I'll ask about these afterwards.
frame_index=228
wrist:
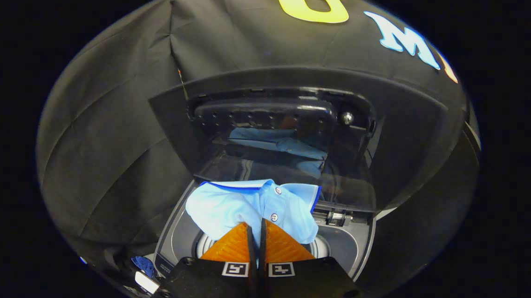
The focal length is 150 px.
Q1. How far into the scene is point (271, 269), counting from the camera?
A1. It's roughly 5.4 cm from the lens.

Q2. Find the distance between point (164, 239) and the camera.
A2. Approximately 18.6 cm.

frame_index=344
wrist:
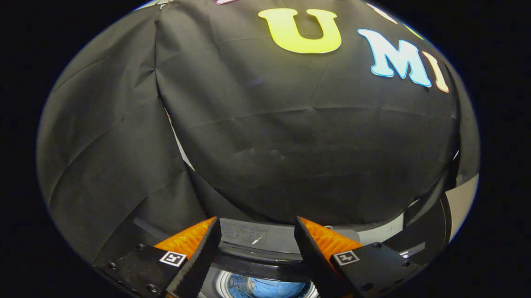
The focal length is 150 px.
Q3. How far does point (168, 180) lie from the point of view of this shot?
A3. That's 56.2 cm.

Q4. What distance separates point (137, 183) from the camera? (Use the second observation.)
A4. That's 44.9 cm.

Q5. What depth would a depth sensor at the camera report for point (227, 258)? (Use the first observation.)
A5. I'd say 6.7 cm.

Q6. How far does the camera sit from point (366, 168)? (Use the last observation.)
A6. It's 65.0 cm away.

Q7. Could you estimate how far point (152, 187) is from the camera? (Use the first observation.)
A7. I'd estimate 56.7 cm.

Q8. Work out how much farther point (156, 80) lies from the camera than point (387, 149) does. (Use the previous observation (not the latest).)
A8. It's 31.6 cm farther away.

